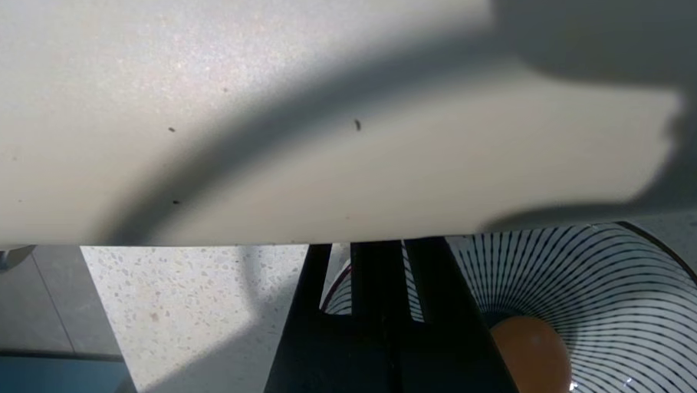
Estimate the camera's range to the egg at (530, 365). Answer: 20.5 cm
Say the depth of the striped bowl at (642, 300). Answer: 21.9 cm
camera distance: point (482, 288) less than point (201, 372)? (yes/no) Answer: yes
Is the gap between the camera and point (530, 384) smaller than 10 cm? (yes/no) Answer: no
Please tell me the depth of point (115, 279) as seen from the camera. Answer: 28.8 cm
What's the distance to point (593, 322) from the camera position? Answer: 23.0 cm
